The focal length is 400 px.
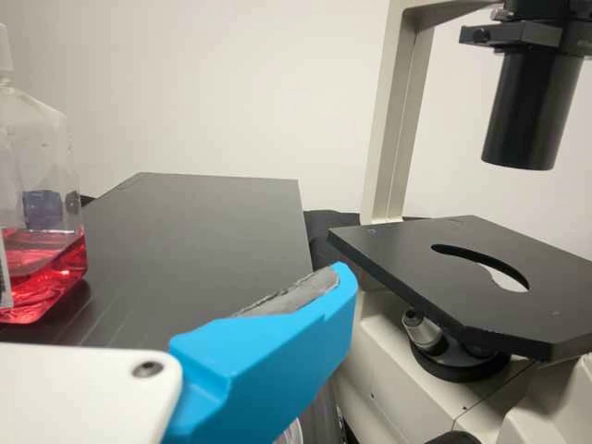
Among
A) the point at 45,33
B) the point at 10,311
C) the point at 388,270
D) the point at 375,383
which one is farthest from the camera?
the point at 45,33

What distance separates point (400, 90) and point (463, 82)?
729 mm

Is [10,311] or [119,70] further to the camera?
[119,70]

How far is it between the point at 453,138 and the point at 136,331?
998 mm

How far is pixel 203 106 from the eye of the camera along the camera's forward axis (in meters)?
1.051

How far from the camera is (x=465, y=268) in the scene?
30.9 cm

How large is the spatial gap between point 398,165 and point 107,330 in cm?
31.6

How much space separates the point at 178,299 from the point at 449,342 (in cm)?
21.3

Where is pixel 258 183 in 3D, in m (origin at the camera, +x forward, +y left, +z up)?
(0.662, 0.063, 0.062)

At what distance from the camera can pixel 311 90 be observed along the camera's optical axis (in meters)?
1.058

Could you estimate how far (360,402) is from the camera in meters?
0.405

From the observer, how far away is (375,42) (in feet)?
3.395

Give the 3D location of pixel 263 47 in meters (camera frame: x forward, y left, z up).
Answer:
(1.017, 0.084, 0.436)

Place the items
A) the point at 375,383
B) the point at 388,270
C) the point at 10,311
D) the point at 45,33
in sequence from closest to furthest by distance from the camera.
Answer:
1. the point at 10,311
2. the point at 388,270
3. the point at 375,383
4. the point at 45,33

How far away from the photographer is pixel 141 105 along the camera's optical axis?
1.044m

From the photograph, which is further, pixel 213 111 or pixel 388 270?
pixel 213 111

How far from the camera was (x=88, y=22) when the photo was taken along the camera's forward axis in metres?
0.977

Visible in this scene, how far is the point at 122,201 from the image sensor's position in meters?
0.516

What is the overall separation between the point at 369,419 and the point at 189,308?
22.3 centimetres

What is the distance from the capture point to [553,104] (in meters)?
0.260

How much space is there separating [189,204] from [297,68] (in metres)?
0.653

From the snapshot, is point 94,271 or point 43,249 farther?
point 94,271

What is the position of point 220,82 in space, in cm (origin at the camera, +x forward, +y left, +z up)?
(103.5, 19.4, 35.4)
